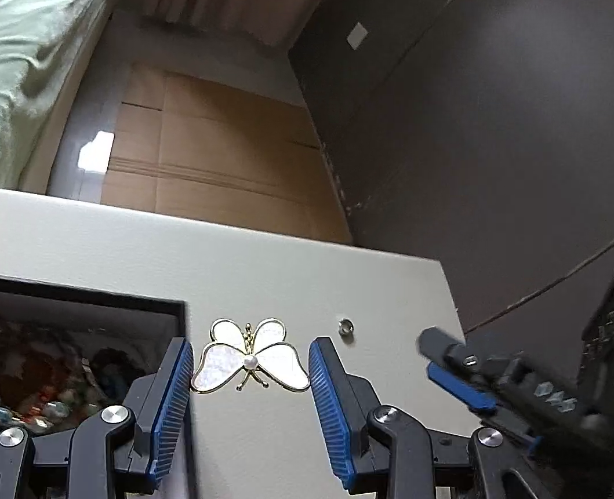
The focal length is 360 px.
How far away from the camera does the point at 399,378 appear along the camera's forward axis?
27.4cm

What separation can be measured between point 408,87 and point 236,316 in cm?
89.1

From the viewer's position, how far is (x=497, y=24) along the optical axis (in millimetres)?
640

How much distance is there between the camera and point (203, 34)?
1254 mm

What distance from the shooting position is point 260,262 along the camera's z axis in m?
0.258

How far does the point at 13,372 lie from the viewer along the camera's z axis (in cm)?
12.1

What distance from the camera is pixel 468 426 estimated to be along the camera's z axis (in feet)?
0.943

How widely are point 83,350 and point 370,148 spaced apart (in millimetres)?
975

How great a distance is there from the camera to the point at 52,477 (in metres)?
0.051

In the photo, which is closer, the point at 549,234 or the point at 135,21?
the point at 549,234

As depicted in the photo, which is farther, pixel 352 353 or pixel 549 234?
pixel 549 234

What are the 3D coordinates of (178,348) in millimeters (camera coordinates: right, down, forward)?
(-41, 32, 107)

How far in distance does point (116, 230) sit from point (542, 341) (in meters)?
0.679

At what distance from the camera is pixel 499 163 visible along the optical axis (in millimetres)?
662

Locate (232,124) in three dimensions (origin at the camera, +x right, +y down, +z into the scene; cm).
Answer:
(-21.8, -38.3, 102.9)

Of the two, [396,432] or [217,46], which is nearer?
[396,432]

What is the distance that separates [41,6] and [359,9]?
1.097 m

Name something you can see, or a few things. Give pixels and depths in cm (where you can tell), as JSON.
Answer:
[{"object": "dark wall", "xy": [507, 83], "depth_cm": 63.7}, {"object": "small silver ring", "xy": [346, 327]}, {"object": "white table", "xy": [275, 478], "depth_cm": 18.2}, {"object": "black jewelry box", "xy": [72, 408], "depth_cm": 11.6}, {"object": "white-and-gold butterfly brooch", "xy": [250, 365], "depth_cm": 11.7}]
